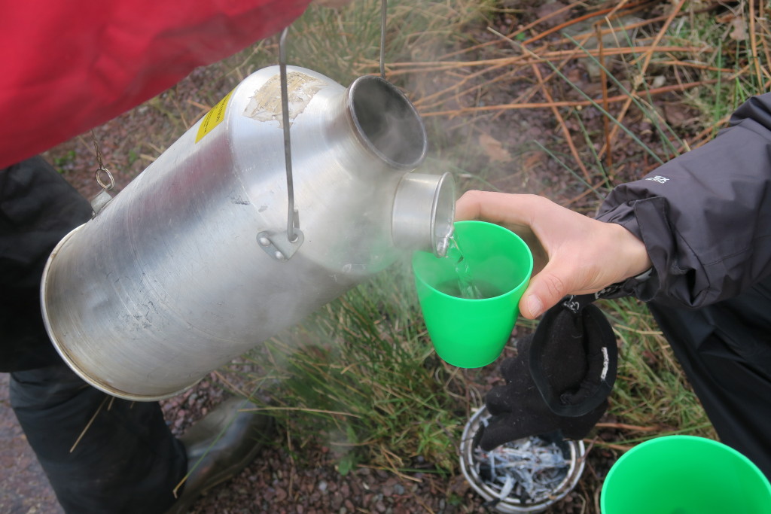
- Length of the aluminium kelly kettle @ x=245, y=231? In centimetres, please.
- 27.4 cm
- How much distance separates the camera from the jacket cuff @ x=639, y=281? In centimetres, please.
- 66.4 cm
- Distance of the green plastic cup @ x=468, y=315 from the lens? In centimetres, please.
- 57.2 cm
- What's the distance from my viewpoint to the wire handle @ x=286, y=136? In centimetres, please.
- 46.9 cm
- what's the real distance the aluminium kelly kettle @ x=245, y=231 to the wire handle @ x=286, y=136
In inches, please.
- 3.0 in
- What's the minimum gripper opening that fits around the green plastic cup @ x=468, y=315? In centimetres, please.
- 7.7 cm
